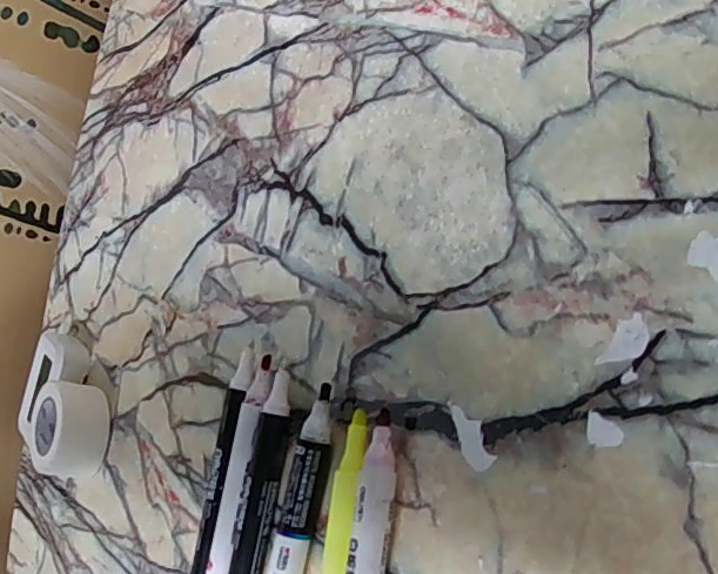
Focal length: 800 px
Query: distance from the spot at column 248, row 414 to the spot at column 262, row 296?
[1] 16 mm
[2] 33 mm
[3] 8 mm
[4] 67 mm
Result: 4
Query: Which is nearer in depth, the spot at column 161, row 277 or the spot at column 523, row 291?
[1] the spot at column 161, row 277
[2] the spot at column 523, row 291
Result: 2
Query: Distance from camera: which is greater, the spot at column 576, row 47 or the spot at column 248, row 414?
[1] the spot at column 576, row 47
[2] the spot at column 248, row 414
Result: 2
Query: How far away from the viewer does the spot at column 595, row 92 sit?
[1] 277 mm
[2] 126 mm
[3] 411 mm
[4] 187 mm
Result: 1
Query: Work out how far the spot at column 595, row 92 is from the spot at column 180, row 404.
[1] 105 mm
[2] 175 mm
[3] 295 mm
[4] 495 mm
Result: 3
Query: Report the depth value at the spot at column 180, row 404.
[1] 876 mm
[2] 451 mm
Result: 2
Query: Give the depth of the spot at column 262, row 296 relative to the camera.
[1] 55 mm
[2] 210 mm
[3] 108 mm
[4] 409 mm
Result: 4
